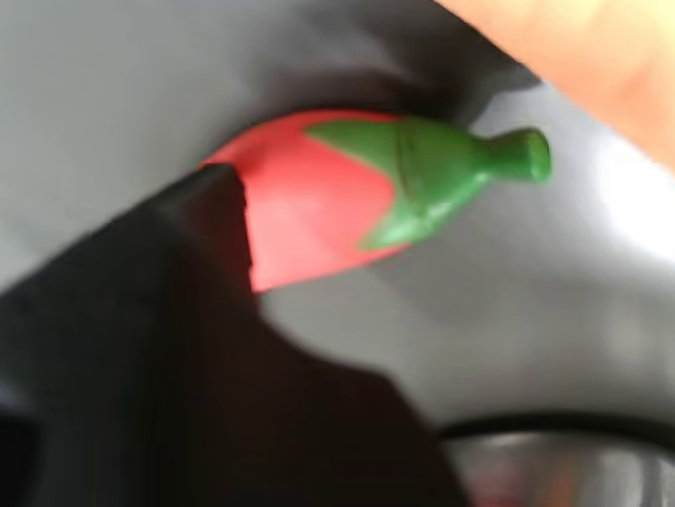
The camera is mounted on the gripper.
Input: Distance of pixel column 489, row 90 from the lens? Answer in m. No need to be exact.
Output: Roughly 0.12 metres from the viewpoint.
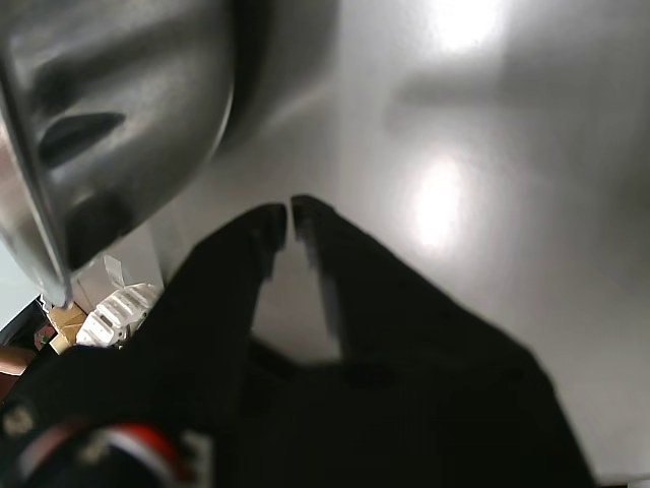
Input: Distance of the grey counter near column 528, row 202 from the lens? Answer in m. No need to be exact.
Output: Roughly 0.13 metres from the viewpoint.
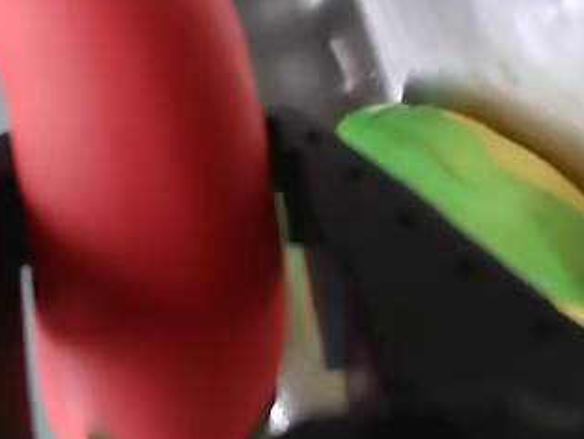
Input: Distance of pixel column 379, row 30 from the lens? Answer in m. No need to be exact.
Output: Roughly 0.25 metres from the viewpoint.
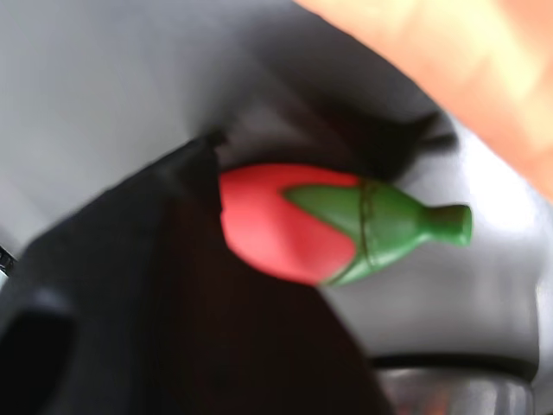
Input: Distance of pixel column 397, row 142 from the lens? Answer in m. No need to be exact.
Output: Roughly 0.10 metres from the viewpoint.
